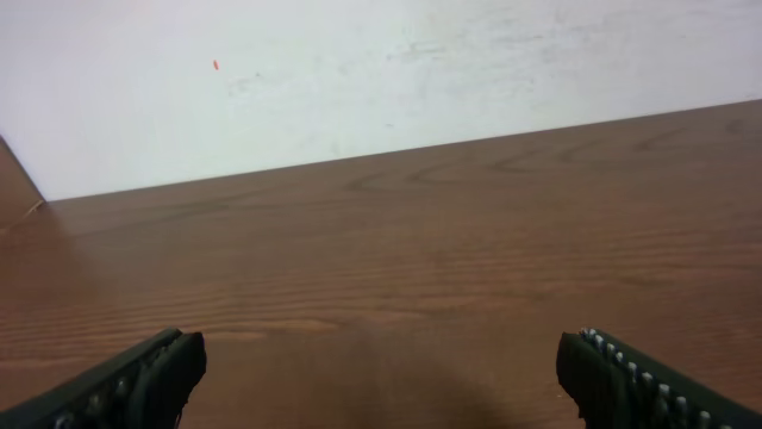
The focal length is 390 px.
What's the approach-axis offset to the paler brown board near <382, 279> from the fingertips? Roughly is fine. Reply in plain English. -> Around 23cm to go.
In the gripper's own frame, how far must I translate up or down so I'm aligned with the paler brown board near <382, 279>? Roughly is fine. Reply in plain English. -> The gripper should go 14cm down.
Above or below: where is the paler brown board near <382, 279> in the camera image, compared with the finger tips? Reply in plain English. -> In the camera image, the paler brown board near <382, 279> is above the finger tips.
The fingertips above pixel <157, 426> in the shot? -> Yes.
